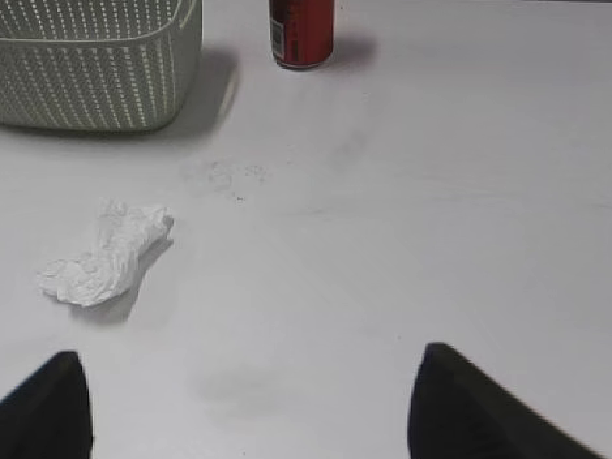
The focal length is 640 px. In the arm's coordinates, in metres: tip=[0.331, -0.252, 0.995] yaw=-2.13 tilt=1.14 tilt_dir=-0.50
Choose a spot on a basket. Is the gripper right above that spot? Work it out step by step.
Basket: pixel (68, 56)
Where the gripper would land: below the picture
Error right in the picture ≈ -0.139 m
Error up in the picture ≈ 0.346 m
Picture right, in the arm's axes = (cos(yaw), sin(yaw)) = (cos(-2.13), sin(-2.13)) = (-0.531, -0.848)
Picture up, in the arm's axes = (-sin(yaw), cos(yaw)) = (0.848, -0.531)
Move = error right * picture right + error up * picture up = -0.139 * (-0.531, -0.848) + 0.346 * (0.848, -0.531) = (0.367, -0.066) m
Goal = tip + move = (0.331, -0.252) + (0.367, -0.066) = (0.698, -0.318) m
Distance to move = sqrt(0.367^2 + (-0.066)^2) = 0.373 m
Lined up (within 0.02 m)? 0.373 >= 0.02, so no
